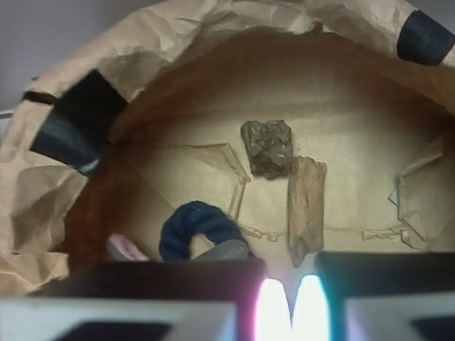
(1) One statement says the light-tan wood splinter is right of the image centre; another says it is left. Which should be accepted, the first or the second?
Solution: the first
(2) Treated as a south-up map, would the rock lie to the south of the light-tan wood splinter?
Solution: yes
